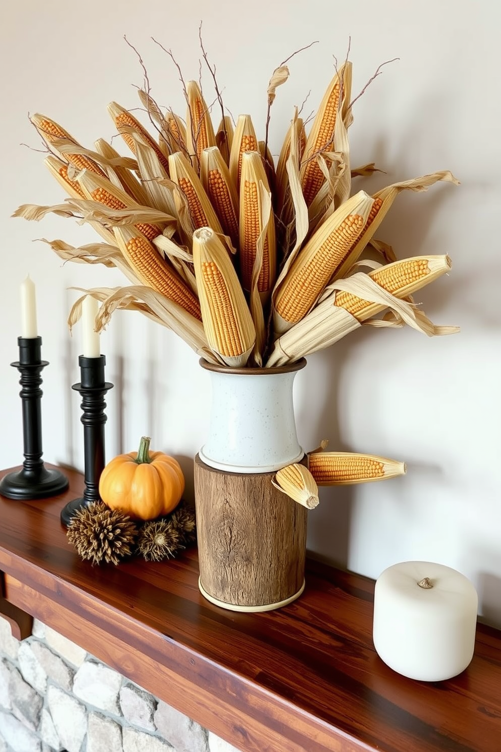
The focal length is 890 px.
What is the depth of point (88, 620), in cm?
126.8
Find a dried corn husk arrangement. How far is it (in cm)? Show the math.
Position in the image: (239, 232)
Edges: (32, 121), (455, 328)
Span in pixels = √((455 - 32)² + (328 - 121)²) = 471 px
True span ≈ 59.6 cm
Distance from the camera = focal length × true span / span in pixels = 890 × 59.6 / 471 = 112.6 cm
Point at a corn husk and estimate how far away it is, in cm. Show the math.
Position in the image: (346, 323)
Edges: (272, 346), (448, 268)
Span in pixels = √((448 - 272)² + (346 - 268)²) = 193 px
True span ≈ 24.0 cm
Distance from the camera = focal length × true span / span in pixels = 890 × 24.0 / 193 = 110.7 cm
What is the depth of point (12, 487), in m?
1.637
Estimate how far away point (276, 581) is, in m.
1.200
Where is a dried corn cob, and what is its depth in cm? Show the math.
Position in the image: (323, 131)
Edges: (307, 204), (346, 63)
Span in pixels = √((346 - 307)² + (204 - 63)²) = 146 px
True span ≈ 18.3 cm
Distance from the camera = focal length × true span / span in pixels = 890 × 18.3 / 146 = 111.6 cm
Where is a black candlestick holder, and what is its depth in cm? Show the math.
Position in the image: (91, 430)
Edges: (67, 525), (100, 355)
Span in pixels = √((100 - 67)² + (525 - 355)²) = 173 px
True span ≈ 29.3 cm
Distance from the camera = focal length × true span / span in pixels = 890 × 29.3 / 173 = 150.7 cm
